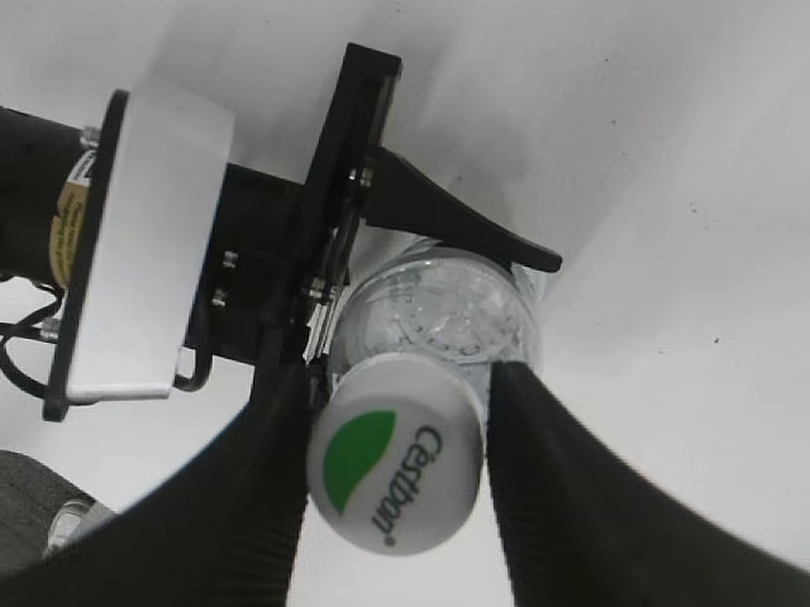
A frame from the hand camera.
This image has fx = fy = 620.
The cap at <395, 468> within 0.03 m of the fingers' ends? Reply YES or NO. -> YES
